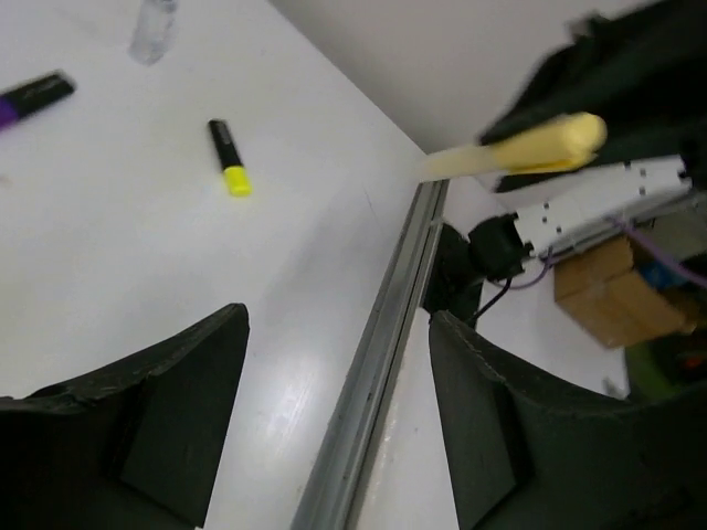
Out of the spot at pixel (x=284, y=96) and the spot at pixel (x=633, y=299), closest to the camera is the spot at pixel (x=284, y=96).
The depth gap between the spot at pixel (x=106, y=432) and the farther spot at pixel (x=138, y=294) is 13.1 inches.
The estimated depth of the spot at pixel (x=54, y=187) from the camera is 15.5 inches.
From the look of it, the spot at pixel (x=88, y=305) is 14.6 inches from the camera.
The actual distance between the spot at pixel (x=123, y=248) and the spot at pixel (x=138, y=294) is close to 1.9 inches.
The estimated distance from the spot at pixel (x=54, y=187) to the spot at pixel (x=284, y=96) is 14.2 inches.
The spot at pixel (x=633, y=299) lies at a distance from the spot at pixel (x=88, y=305) of about 35.5 inches.
The z-distance from the camera to the spot at pixel (x=123, y=248) is 16.1 inches.
